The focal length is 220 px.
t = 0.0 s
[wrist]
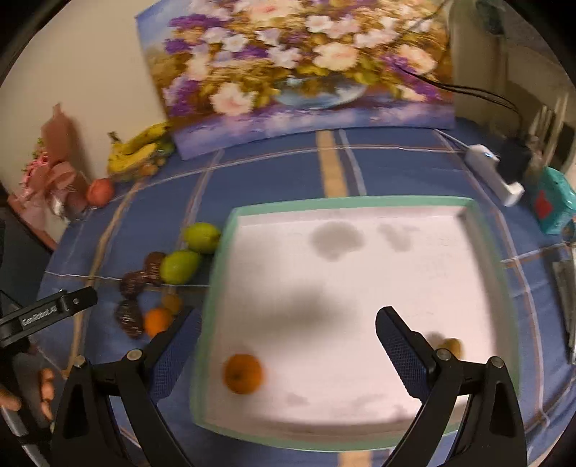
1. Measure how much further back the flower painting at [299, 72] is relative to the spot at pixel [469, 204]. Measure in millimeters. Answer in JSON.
{"value_mm": 98}
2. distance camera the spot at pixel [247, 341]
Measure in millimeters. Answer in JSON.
{"value_mm": 187}
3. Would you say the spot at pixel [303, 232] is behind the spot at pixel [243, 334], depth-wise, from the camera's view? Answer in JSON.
{"value": true}
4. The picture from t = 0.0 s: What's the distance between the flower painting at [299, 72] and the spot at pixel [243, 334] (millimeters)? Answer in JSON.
{"value_mm": 396}
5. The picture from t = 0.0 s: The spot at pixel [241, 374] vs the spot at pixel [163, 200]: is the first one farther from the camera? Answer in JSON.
{"value": false}
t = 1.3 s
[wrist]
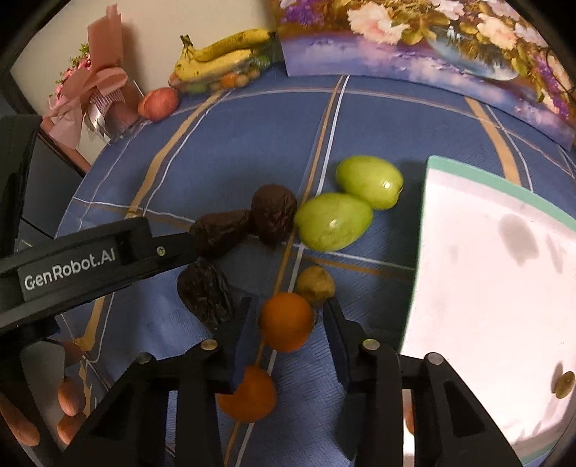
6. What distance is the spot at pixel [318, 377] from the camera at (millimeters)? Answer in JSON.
{"value_mm": 121}
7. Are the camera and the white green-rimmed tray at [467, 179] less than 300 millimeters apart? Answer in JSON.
{"value": true}
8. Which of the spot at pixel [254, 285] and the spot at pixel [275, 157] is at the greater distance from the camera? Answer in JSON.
{"value": "spot at pixel [275, 157]"}
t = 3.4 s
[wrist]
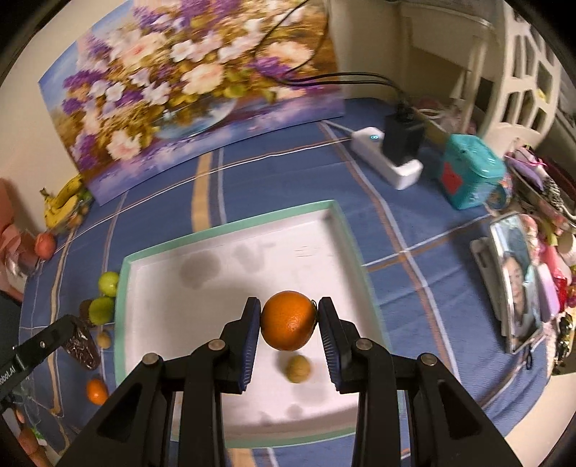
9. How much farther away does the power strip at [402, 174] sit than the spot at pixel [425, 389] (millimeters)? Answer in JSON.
{"value_mm": 201}
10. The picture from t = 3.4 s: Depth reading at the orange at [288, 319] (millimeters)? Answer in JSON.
{"value_mm": 109}
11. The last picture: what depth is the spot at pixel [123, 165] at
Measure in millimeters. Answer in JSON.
{"value_mm": 341}
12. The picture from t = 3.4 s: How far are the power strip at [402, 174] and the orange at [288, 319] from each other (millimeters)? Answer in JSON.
{"value_mm": 245}
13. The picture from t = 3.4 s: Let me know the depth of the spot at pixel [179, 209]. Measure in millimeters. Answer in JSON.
{"value_mm": 302}
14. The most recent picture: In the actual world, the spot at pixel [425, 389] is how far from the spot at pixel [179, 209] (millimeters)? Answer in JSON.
{"value_mm": 341}
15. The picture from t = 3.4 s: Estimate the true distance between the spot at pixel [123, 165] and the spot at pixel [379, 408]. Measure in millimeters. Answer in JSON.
{"value_mm": 513}
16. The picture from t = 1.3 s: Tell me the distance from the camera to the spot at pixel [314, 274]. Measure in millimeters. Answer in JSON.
{"value_mm": 132}
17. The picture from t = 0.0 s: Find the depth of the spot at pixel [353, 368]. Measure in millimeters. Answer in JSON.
{"value_mm": 156}
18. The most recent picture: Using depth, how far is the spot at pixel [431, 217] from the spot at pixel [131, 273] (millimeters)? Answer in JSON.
{"value_mm": 408}
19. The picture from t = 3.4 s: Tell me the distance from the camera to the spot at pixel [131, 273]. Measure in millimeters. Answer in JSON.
{"value_mm": 253}
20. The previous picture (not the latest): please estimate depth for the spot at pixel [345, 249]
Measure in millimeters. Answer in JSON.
{"value_mm": 150}
